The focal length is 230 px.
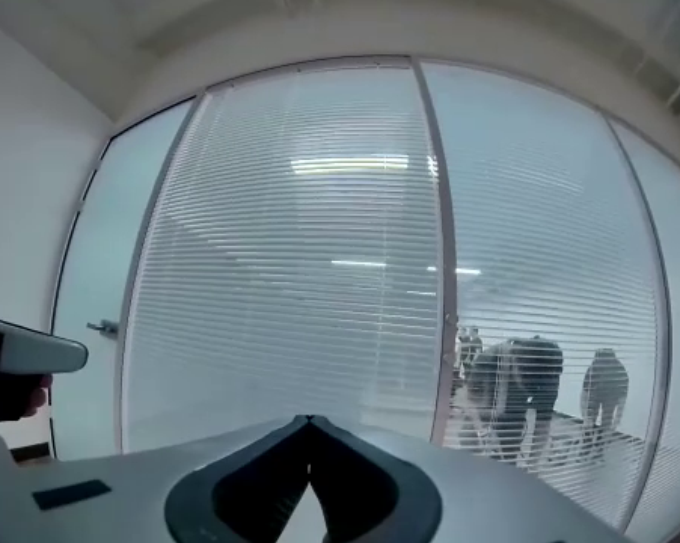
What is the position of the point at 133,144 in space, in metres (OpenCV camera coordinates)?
(-1.106, -0.766, 0.899)

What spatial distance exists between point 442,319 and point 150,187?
1.181m

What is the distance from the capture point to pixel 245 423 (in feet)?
1.604

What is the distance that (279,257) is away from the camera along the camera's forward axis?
24.25 inches

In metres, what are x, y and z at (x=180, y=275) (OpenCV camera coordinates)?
(-0.512, 0.000, 0.628)

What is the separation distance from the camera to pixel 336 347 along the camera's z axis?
53.9 cm

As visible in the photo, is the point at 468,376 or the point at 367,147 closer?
the point at 468,376

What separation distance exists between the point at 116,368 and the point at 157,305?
1.048 ft

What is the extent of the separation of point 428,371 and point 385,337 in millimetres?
134

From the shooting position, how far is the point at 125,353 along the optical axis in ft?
1.843

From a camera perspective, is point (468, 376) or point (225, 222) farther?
point (225, 222)

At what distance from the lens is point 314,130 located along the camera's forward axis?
0.727 metres

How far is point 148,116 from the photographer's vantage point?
3.096 ft

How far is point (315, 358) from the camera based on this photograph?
1.756 ft

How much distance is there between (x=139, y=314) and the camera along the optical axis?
1.977ft

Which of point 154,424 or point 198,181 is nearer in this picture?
point 154,424

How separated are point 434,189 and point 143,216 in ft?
3.335

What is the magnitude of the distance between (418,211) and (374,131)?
319 mm

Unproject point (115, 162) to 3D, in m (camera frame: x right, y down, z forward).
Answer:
(-1.236, -0.685, 0.885)

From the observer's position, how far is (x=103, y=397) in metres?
0.524

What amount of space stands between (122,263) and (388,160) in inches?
41.13
